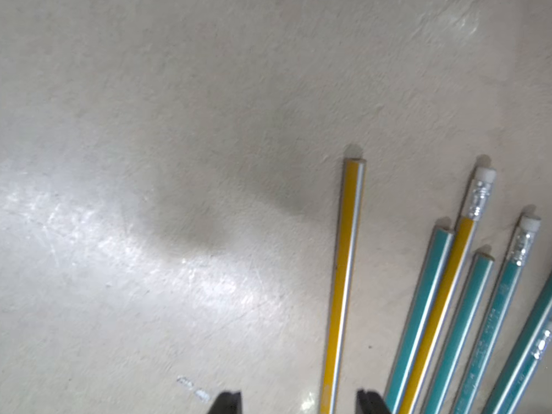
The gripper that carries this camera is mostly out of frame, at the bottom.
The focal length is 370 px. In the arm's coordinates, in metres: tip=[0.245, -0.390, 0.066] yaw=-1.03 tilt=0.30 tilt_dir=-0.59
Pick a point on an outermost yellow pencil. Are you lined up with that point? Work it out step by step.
Outermost yellow pencil: at (338, 292)
Where the gripper would land: (270, 304)
Gap right in the image ~ 0.027 m
Gap up in the image ~ 0.002 m
Image right, in the arm's axes = (cos(yaw), sin(yaw)) = (cos(-1.03), sin(-1.03)) = (0.515, -0.857)
Image up, in the arm's axes = (-sin(yaw), cos(yaw)) = (0.857, 0.515)
Move = gap right * image right + gap up * image up = 0.027 * (0.515, -0.857) + 0.002 * (0.857, 0.515) = (0.016, -0.022) m
Target = tip + move = (0.245, -0.390) + (0.016, -0.022) = (0.261, -0.412) m
Length of the move = sqrt(0.016**2 + (-0.022)**2) = 0.027 m
Lined up (within 0.02 m)? 0.027 >= 0.02, so no
